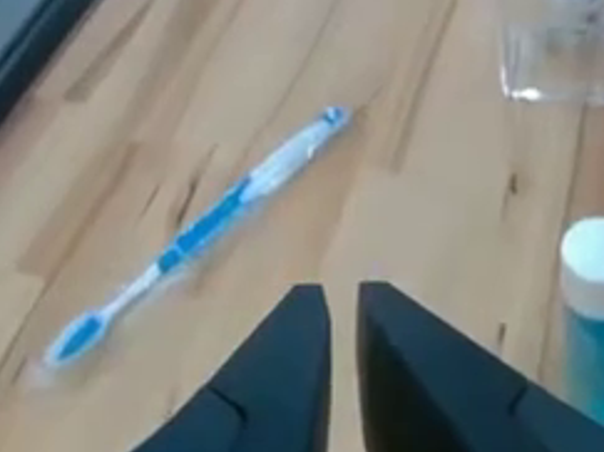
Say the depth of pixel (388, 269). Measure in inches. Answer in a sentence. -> The range from the camera to pixel (388, 269) is 13.8 inches.
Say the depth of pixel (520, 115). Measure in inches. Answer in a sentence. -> The range from the camera to pixel (520, 115) is 15.1 inches.
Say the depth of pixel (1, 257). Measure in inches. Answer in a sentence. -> The range from the camera to pixel (1, 257) is 16.0 inches.
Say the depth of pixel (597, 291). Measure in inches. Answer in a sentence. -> The range from the camera to pixel (597, 291) is 9.0 inches.
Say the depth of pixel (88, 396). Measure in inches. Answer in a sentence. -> The range from the camera to pixel (88, 396) is 13.6 inches.
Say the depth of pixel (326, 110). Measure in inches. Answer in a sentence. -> The range from the camera to pixel (326, 110) is 15.8 inches.
